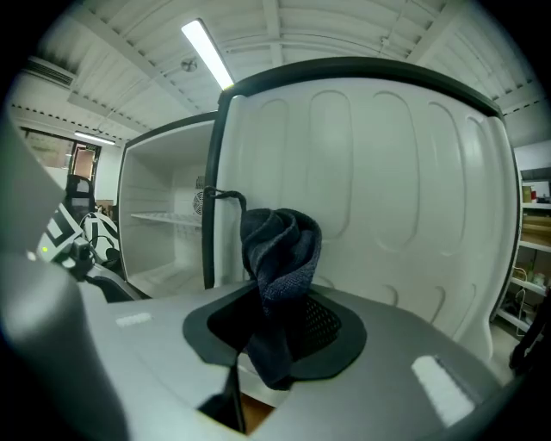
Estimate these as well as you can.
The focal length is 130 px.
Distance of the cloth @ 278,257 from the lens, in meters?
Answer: 0.088 m
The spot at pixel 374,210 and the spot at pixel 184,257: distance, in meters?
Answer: 0.599 m
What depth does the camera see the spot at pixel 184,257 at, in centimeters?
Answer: 44.7 cm
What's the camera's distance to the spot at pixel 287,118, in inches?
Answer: 4.4 in
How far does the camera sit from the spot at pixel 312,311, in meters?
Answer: 0.071 m
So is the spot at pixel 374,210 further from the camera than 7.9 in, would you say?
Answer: no
